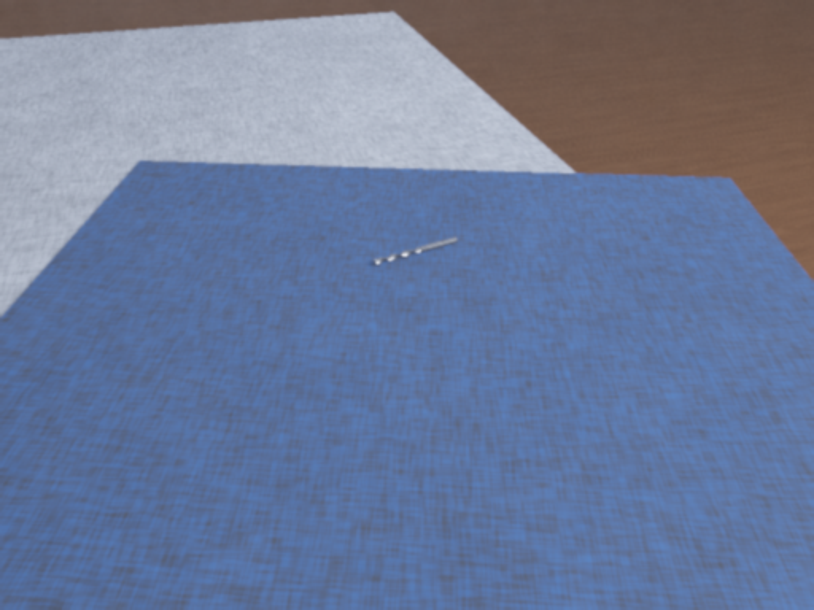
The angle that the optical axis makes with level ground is 40 degrees.
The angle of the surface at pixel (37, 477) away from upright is 90 degrees.
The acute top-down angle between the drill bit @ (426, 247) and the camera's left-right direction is 26 degrees.
